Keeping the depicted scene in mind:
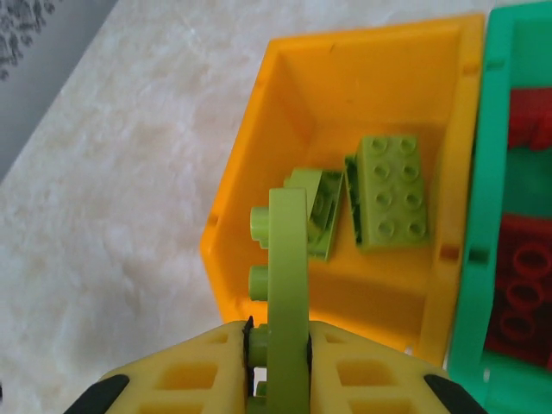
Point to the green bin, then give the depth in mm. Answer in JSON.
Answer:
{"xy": [474, 259], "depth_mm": 125}

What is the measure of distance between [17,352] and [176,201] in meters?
0.207

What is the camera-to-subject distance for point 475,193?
13.3 centimetres

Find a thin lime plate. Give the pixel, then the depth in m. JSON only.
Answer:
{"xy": [286, 259], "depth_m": 0.082}

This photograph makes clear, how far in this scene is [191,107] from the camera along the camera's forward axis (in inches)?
13.55

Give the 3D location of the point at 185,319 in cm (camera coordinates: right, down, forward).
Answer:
(-6.9, 8.2, 25.6)

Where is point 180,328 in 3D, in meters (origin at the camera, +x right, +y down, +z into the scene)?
(-0.072, 0.089, 0.255)

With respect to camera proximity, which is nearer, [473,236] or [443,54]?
[473,236]

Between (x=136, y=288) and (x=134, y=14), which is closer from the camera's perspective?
(x=136, y=288)

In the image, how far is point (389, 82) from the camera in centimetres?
20.9

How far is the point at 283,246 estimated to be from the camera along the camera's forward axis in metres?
0.083

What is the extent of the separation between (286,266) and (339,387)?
0.030 m

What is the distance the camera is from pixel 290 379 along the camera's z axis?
0.236 feet

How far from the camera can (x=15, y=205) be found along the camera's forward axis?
0.407m

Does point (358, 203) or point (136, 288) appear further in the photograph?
point (136, 288)

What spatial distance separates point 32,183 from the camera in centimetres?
41.1

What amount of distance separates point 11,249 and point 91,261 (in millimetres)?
136

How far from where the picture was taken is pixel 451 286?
0.413 feet

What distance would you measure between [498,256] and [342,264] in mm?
92
